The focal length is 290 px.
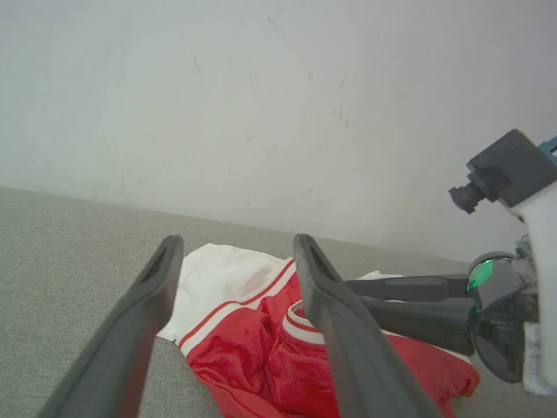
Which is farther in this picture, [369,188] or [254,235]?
[369,188]

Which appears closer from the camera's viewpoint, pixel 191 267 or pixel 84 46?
pixel 191 267

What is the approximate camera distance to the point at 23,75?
1.461 feet

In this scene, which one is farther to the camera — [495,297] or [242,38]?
[242,38]

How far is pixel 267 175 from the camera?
60.4cm

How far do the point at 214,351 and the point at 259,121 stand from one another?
1.437ft

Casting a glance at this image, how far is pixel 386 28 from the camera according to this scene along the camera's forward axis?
0.517m

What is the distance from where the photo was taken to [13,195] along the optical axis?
378mm

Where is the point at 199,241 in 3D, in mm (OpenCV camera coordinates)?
(-108, 45, 389)

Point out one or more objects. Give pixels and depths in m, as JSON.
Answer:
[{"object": "crumpled garment", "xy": [239, 348], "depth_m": 0.209}]

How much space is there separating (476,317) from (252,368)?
0.142 m

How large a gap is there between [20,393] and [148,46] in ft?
1.645

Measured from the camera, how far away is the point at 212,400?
8.07 inches

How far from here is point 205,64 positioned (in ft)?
1.616

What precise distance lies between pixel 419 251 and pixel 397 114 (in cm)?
35.6

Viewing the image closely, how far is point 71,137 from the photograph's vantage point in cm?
50.6

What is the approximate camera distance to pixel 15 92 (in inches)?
17.87

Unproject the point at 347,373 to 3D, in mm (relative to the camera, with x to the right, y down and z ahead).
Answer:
(15, 35, 64)
